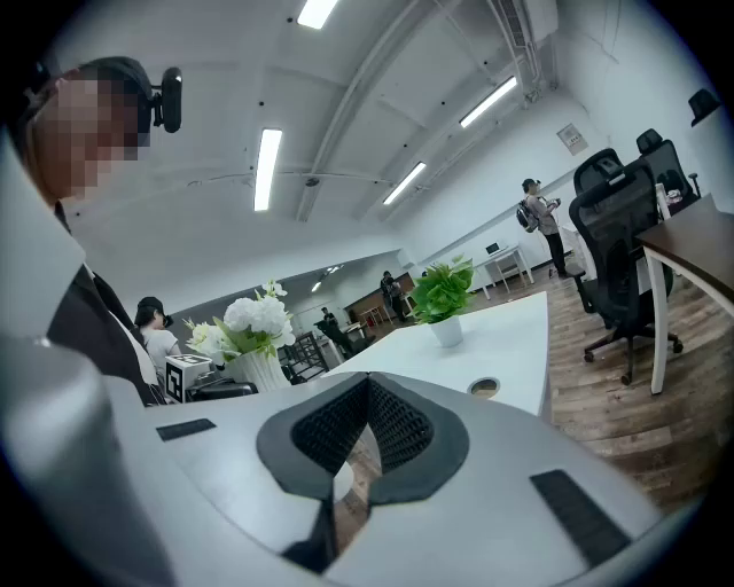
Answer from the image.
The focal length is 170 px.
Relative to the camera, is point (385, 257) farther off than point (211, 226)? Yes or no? yes
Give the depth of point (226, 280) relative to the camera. 2.68 meters
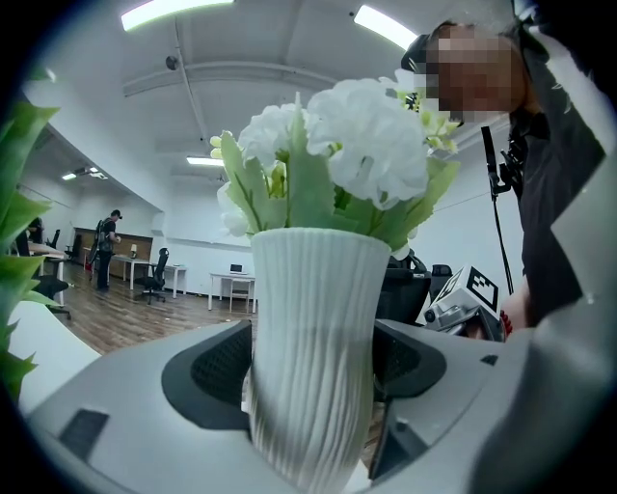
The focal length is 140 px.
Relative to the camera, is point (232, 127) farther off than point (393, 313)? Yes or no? yes
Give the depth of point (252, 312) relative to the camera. 2.69 meters
